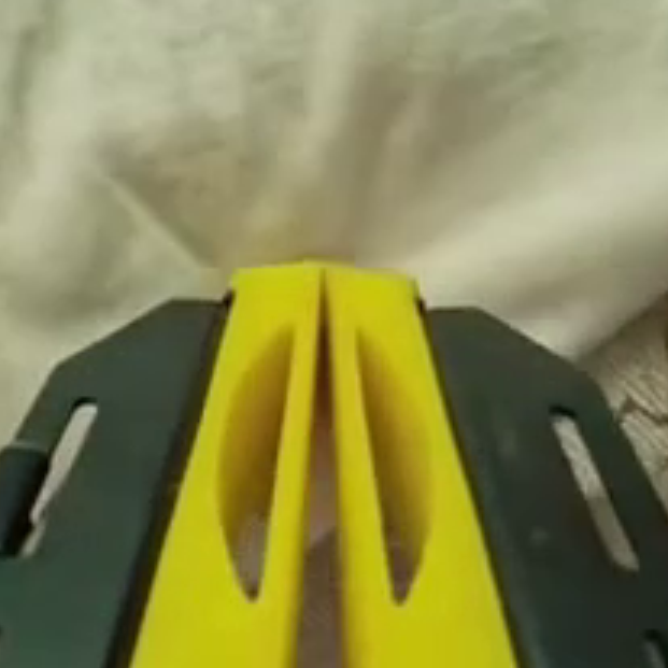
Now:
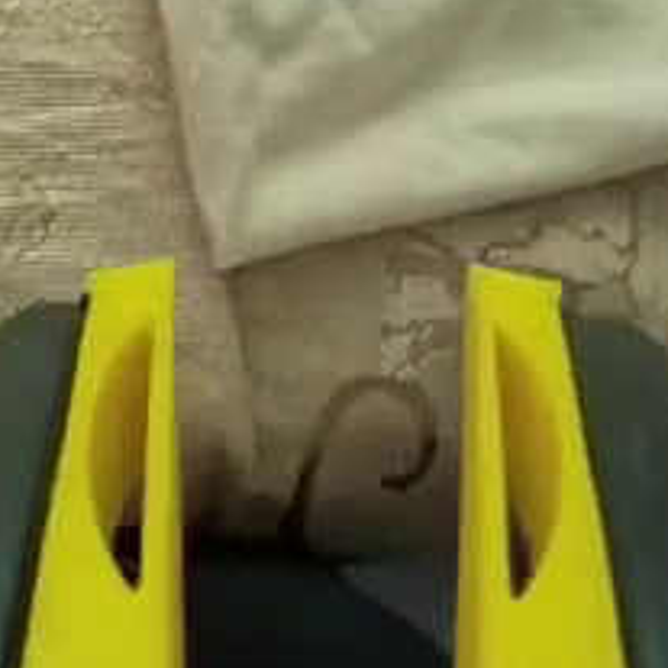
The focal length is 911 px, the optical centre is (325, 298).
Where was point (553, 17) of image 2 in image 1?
[494, 97]
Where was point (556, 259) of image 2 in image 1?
hidden
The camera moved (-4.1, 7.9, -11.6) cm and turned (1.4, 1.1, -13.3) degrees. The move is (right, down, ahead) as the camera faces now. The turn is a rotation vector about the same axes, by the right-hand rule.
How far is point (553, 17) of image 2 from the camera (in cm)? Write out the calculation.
In image 1: (494, 97)
Lens distortion: too large to triangulate
Depth by eye ≈ 37.1 cm
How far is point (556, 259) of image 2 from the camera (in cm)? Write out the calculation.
In image 1: hidden, so can't triangulate
Depth by eye ≈ 34.5 cm
